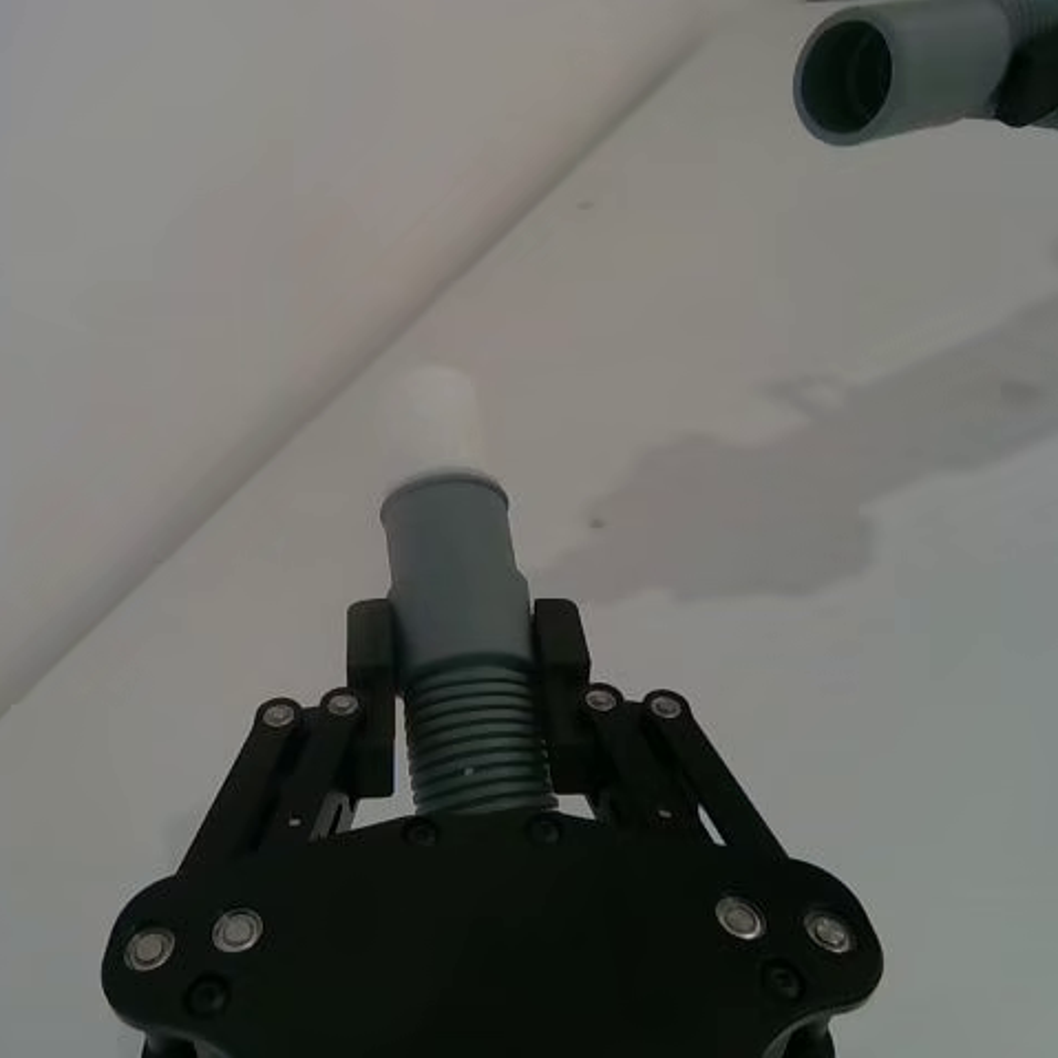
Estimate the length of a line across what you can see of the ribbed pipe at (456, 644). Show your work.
True size ≈ 2.4 cm
Opposite edges: (399, 652), (530, 636)
Size in pixels = √((530 - 399)² + (652 - 636)²) = 132 px
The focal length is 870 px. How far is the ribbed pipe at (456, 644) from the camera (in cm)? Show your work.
Distance = focal length · true size / size in pixels = 870 · 2.4 / 132 = 15.8 cm
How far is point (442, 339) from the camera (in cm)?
47.7
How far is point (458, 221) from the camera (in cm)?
53.3
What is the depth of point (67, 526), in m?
0.36
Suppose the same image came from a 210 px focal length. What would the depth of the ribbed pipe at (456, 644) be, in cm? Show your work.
Distance = focal length · true size / size in pixels = 210 · 2.4 / 132 = 3.8 cm
